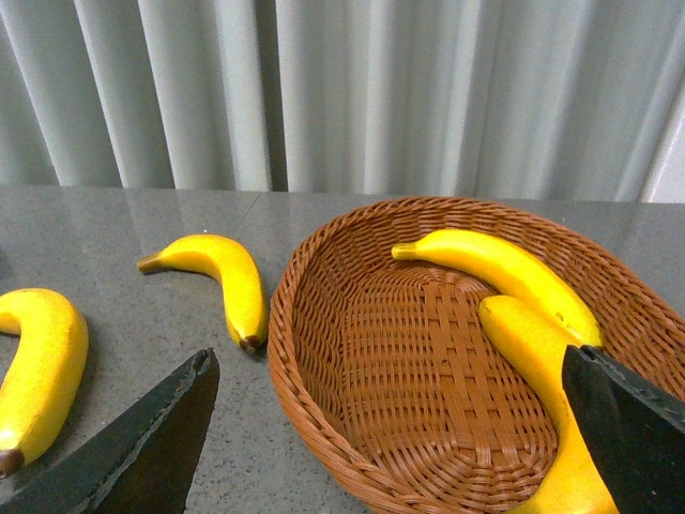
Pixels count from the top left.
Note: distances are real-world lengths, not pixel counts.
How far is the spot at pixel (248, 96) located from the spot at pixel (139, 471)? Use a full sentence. The spot at pixel (248, 96) and the spot at pixel (139, 471) sit about 57.8 cm from each other.
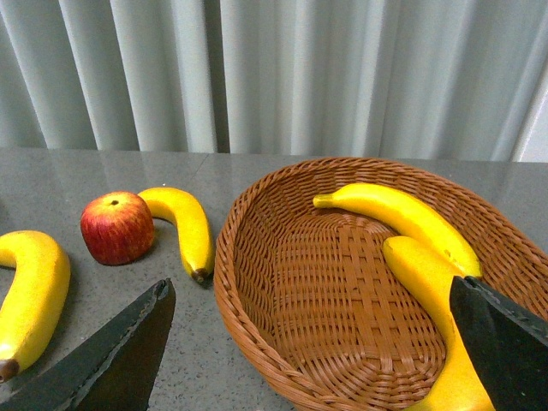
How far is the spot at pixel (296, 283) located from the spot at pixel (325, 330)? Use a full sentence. The spot at pixel (296, 283) and the spot at pixel (325, 330) sit about 5.6 cm from each other.
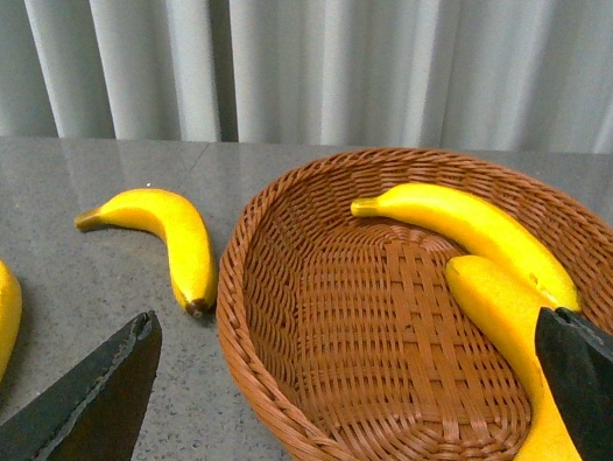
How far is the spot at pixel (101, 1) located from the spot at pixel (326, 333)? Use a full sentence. The spot at pixel (101, 1) and the spot at pixel (326, 333) sit about 49.8 cm from each other.
